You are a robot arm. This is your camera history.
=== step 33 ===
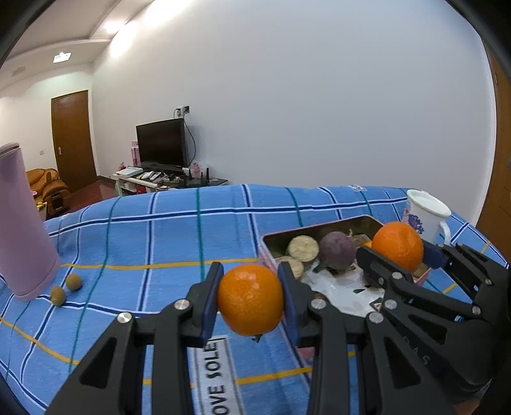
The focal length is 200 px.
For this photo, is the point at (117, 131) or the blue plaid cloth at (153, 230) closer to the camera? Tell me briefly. The blue plaid cloth at (153, 230).
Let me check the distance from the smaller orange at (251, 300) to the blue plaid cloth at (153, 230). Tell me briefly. approx 235 millimetres
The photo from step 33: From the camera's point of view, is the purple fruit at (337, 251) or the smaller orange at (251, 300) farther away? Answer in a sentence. The purple fruit is further away.
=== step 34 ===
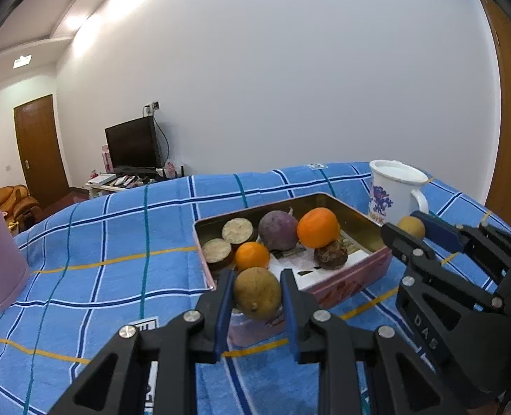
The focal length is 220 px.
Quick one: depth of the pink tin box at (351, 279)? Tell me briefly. Depth: 177 millimetres.
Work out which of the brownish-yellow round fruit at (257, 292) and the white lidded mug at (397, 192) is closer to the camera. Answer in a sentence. The brownish-yellow round fruit is closer.
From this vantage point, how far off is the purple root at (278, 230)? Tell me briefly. Close to 242 millimetres.
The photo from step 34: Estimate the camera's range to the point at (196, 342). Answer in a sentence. I'd say 64 millimetres.
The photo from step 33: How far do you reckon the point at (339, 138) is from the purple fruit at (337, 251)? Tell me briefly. Just about 1062 millimetres.
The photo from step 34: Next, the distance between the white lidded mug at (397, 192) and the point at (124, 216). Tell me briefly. Best guess: 405 millimetres.
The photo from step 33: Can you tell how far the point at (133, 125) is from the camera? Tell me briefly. About 1943 millimetres.
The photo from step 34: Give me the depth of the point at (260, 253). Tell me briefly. Close to 221 millimetres.
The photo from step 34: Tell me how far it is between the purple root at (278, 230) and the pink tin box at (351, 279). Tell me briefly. About 99 millimetres apart.
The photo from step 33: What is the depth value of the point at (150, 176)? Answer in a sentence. The depth is 1676 millimetres.
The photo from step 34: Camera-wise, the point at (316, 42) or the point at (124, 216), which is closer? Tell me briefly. The point at (124, 216), I think.
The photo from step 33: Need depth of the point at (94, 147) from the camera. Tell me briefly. Looks like 2886 millimetres.
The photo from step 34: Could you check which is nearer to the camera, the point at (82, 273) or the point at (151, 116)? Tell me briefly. The point at (82, 273).
